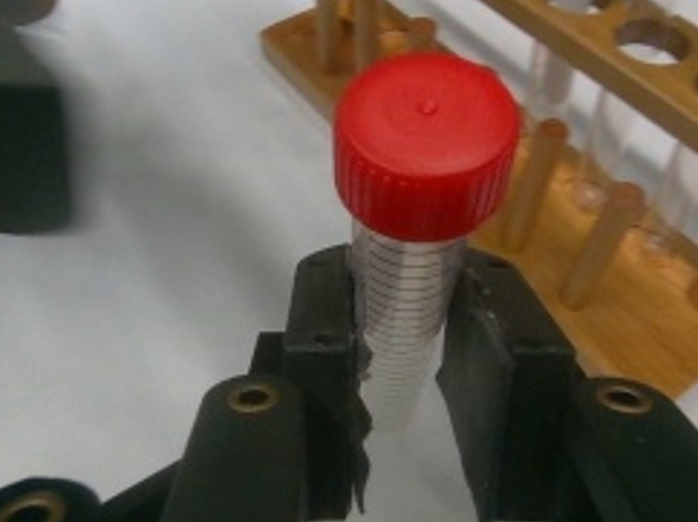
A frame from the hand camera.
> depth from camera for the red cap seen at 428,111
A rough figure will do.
Somewhere near 0.06 m.
